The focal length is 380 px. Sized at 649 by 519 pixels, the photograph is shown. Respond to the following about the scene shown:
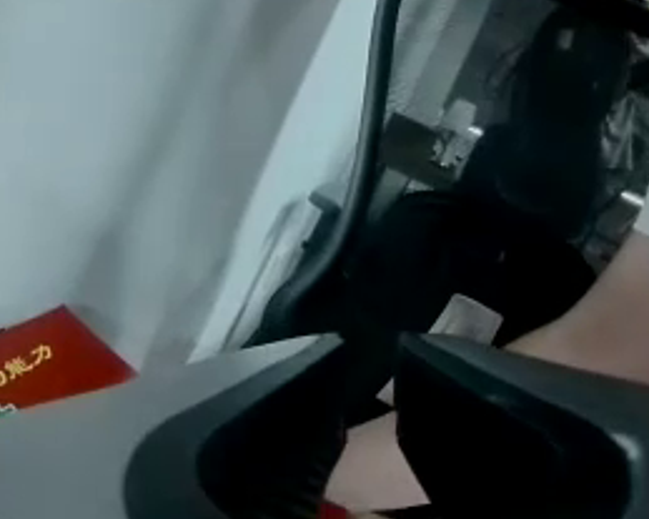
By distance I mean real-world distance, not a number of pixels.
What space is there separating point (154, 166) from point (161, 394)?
0.641ft

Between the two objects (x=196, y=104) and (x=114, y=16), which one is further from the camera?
(x=196, y=104)

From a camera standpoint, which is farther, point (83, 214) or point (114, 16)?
point (83, 214)

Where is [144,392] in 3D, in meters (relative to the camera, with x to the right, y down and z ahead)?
(-0.037, 0.028, 0.077)

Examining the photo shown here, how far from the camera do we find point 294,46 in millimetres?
289

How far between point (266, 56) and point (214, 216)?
15.1cm

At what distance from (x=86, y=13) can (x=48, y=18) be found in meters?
0.018

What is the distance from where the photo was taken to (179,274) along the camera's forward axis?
345 millimetres

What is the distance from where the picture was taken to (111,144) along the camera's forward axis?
0.636 ft

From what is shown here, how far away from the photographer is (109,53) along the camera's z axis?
15.6 centimetres

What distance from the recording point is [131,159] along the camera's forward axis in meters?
0.213

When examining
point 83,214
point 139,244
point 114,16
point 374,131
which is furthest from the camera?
point 374,131

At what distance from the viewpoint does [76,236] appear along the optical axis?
208 mm

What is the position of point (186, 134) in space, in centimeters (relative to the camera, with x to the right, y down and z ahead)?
(-9.6, -8.2, 24.6)

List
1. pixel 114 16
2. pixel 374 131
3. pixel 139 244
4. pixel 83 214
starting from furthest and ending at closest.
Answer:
pixel 374 131, pixel 139 244, pixel 83 214, pixel 114 16

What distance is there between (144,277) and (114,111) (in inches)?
5.89

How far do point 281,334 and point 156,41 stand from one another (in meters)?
0.433

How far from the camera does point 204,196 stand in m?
0.311

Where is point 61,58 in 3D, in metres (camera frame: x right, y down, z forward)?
(-0.119, -0.079, 0.137)

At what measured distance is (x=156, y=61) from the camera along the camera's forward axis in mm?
184

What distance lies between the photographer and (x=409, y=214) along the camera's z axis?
43.8 cm

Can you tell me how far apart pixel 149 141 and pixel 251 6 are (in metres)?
0.113

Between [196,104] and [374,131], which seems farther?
[374,131]
